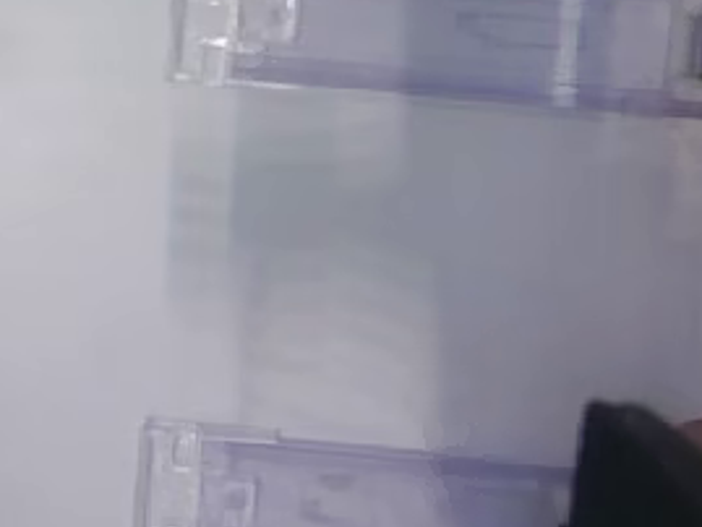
Camera distance of point (244,144) in cm?
Answer: 32.3 centimetres
how far point (116,223) from point (405,32)
(Unit: cm)
Answer: 8.8 centimetres
Is point (32,499) less than 20 centimetres away from where the picture was taken? (Y/N)
Answer: N
Could you work out the distance between point (244,144) and point (32,499) in cm?
Answer: 10.8 centimetres
I'd like the distance from the camera to point (251,473). (Unit: cm)
Answer: 33.9 centimetres
Find the distance between point (418,61) and the camera. (Unit: cm)
Answer: 32.3 centimetres
Is point (405,32) less than 72 centimetres away from where the picture was taken? (Y/N)
Answer: Y
Along the viewing direction, how far away is point (116,223) in cm?
Answer: 32.3 centimetres
